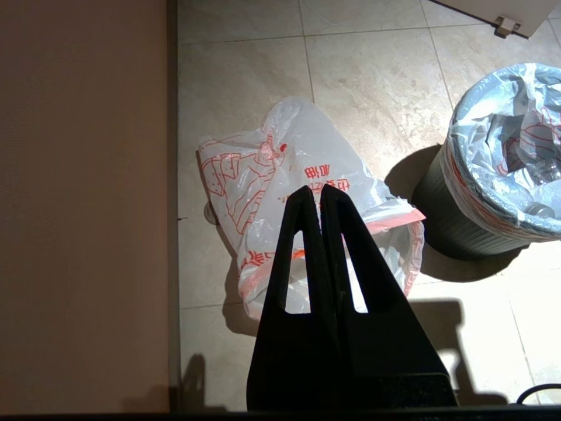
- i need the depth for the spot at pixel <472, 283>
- 68.6 centimeters
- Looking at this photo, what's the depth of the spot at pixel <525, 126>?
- 52.4 centimeters
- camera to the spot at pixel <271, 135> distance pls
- 66.4 centimeters
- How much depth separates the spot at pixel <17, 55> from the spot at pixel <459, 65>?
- 65.1 centimeters
